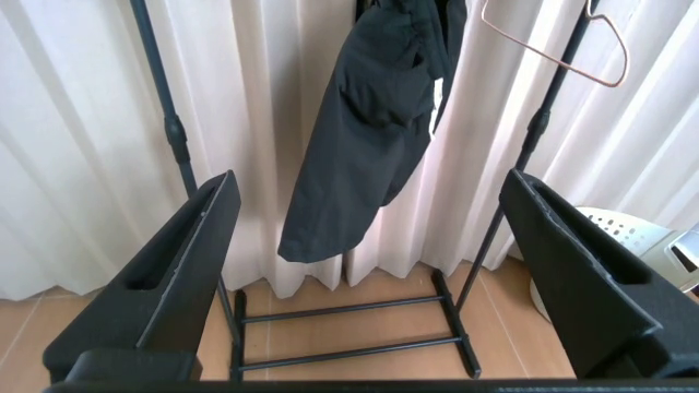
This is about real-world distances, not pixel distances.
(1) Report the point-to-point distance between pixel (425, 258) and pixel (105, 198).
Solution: ~111.3 cm
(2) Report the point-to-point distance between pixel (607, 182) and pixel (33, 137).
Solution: ~171.1 cm
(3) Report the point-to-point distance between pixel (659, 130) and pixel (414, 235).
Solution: ~80.5 cm
